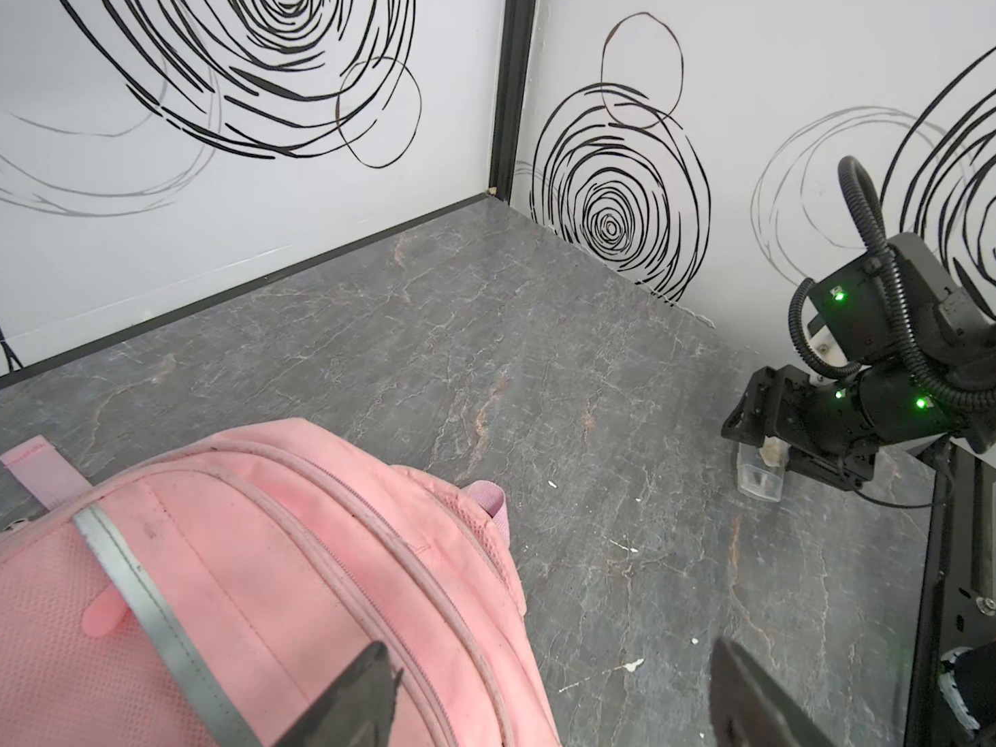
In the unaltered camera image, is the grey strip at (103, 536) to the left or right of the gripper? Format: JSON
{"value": "left"}

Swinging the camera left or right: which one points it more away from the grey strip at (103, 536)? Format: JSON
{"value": "right"}

